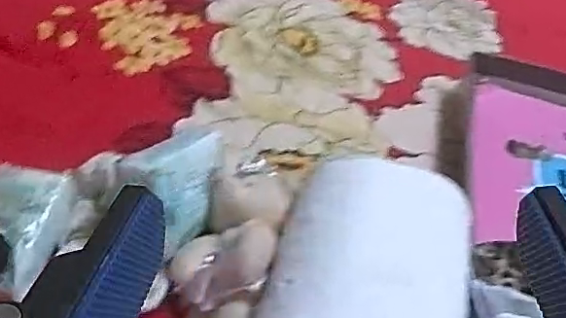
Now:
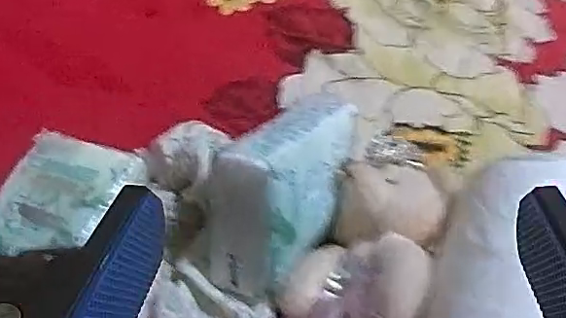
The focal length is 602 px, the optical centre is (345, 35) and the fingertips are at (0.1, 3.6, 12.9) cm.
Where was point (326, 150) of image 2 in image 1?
[199, 165]
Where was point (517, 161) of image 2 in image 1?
[335, 161]
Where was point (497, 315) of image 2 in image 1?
[310, 258]
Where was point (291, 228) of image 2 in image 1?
[173, 213]
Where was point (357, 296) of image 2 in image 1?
[222, 261]
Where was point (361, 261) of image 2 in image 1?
[227, 241]
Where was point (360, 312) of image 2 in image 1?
[223, 270]
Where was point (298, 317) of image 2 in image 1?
[184, 283]
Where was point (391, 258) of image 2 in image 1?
[247, 234]
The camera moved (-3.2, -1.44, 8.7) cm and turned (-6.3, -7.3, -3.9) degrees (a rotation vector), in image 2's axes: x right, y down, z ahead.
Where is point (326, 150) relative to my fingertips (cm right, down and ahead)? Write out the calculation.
Same point in image 1: (199, 165)
Lens distortion: small
Corrected for the turn = (199, 165) rotated by (6.3, 7.3, 3.9) degrees = (274, 88)
Shift in y = 88 - 150 = -62 px
Pixels from centre = 88 - 35 = 53 px
Depth = (focal length * move down - pixels from centre * move ahead) / shift = (602 * (-1.44) - 53 * 8.7) / (-62) = (-866.88 - 461.1) / (-62) = -1327.98 / (-62) = 21.4 cm
Right of the camera = (x - centre x) * depth / focal length = (326 - 345) * 21.4 / 602 = -0.7 cm
Down from the camera = (y - centre y) * depth / focal length = (150 - 35) * 21.4 / 602 = 4.1 cm
Offset = (right, down, depth) - fingertips = (-0.7, 4.1, 21.4) - (0.1, 3.6, 12.9) = (-0.8, 0.5, 8.5) cm
Between the fingers? no
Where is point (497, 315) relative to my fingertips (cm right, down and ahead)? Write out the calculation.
Same point in image 1: (310, 258)
Lens distortion: too large to triangulate
Estimated depth: about 15.1 cm
Right of the camera: about 4.2 cm
Down from the camera: about 7.8 cm
Offset = (right, down, depth) - fingertips = (4.2, 7.8, 15.1) - (0.1, 3.6, 12.9) = (4.1, 4.2, 2.2) cm
Between the fingers? no
